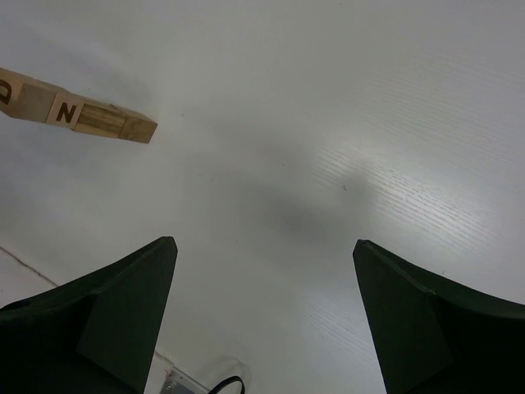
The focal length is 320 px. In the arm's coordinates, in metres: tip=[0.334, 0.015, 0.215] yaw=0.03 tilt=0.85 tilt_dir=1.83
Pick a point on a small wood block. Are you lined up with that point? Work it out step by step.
Small wood block: at (139, 127)
Going straight down, the gripper lands at: (315, 212)
Offset right in the picture ≈ -0.209 m
Offset up in the picture ≈ 0.103 m
Picture right, in the arm's axes = (cos(yaw), sin(yaw)) = (cos(0.03), sin(0.03)) = (1.000, 0.030)
Picture up, in the arm's axes = (-sin(yaw), cos(yaw)) = (-0.030, 1.000)
Move = offset right * picture right + offset up * picture up = -0.209 * (1.000, 0.030) + 0.103 * (-0.030, 1.000) = (-0.212, 0.097) m
Target = tip + move = (0.334, 0.015) + (-0.212, 0.097) = (0.122, 0.112) m
Length of the move = sqrt((-0.212)^2 + 0.097^2) = 0.233 m
Lined up (within 0.02 m)? 0.233 >= 0.02, so no
